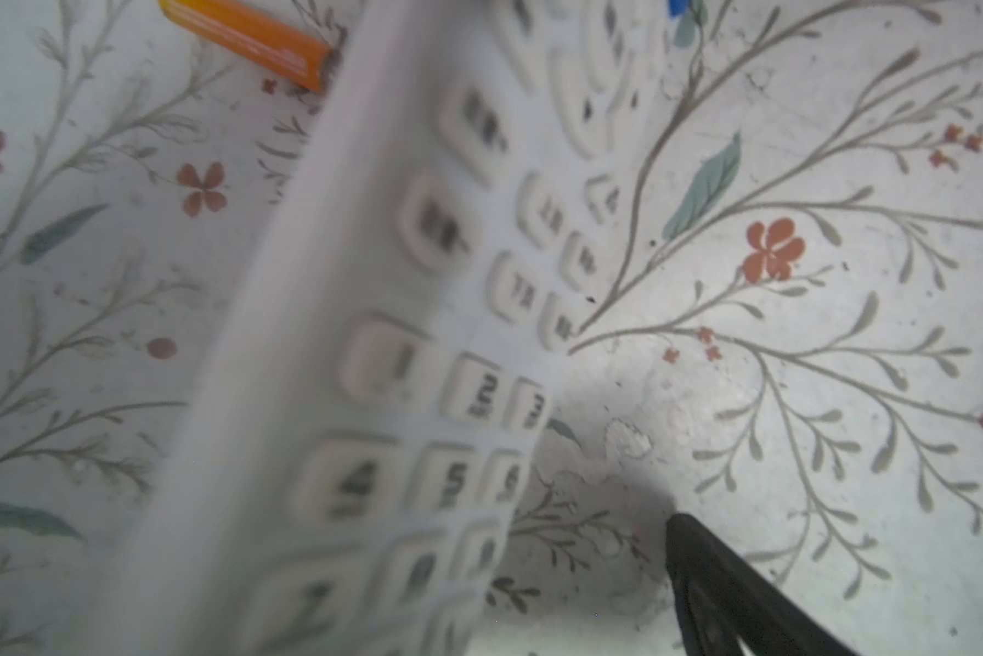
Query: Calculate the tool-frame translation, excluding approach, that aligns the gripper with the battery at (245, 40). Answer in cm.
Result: Left 5.7cm, then up 10.5cm.
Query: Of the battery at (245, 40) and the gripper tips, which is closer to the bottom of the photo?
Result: The gripper tips.
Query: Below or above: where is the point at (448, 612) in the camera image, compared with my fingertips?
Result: Below.
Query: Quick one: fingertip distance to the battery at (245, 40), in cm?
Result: 12.7cm.
